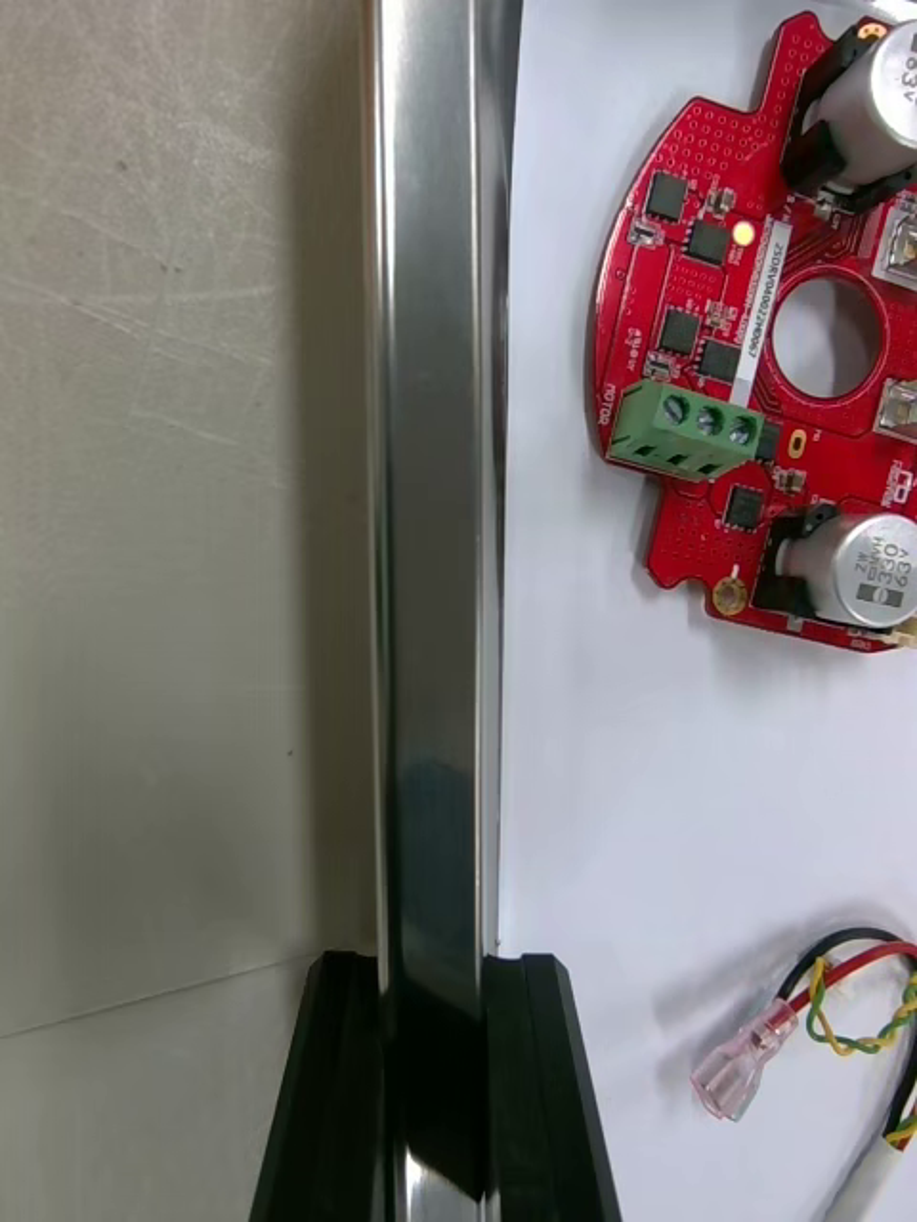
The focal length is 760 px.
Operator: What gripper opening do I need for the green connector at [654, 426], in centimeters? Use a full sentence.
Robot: The real width of the green connector at [654, 426] is roughly 2.0 cm.
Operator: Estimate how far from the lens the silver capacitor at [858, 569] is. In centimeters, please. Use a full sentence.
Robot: The distance between the lens and the silver capacitor at [858, 569] is 10.4 cm.
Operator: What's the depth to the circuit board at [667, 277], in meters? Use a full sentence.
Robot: Relative to the camera, the circuit board at [667, 277] sits at a depth of 0.111 m.
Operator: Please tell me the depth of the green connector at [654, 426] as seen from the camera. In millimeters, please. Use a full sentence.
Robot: From the lens, the green connector at [654, 426] is about 101 mm away.
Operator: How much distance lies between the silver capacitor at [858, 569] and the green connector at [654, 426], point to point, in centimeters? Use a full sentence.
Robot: The segment joining the silver capacitor at [858, 569] and the green connector at [654, 426] has a length of 3.5 cm.
